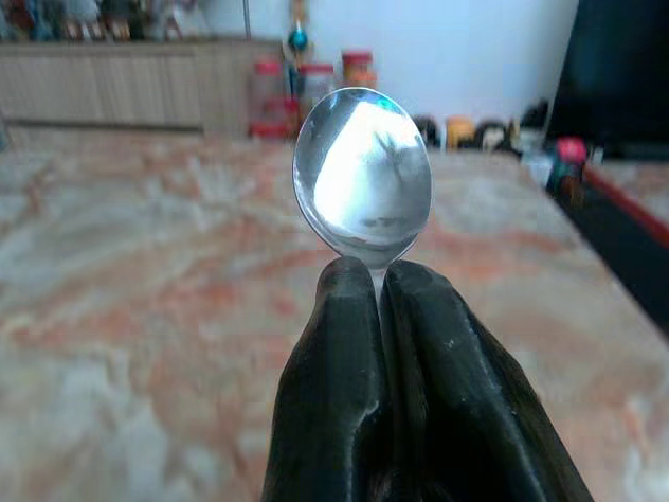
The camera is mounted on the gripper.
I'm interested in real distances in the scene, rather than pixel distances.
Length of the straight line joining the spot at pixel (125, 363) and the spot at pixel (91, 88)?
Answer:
around 100.1 cm
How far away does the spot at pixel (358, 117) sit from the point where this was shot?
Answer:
around 12.8 cm
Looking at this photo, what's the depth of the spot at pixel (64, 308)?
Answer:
around 32.9 cm
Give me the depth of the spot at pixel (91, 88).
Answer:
around 102.6 cm
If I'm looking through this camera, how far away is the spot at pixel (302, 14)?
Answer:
around 141.8 cm
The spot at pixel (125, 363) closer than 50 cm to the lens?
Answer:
yes
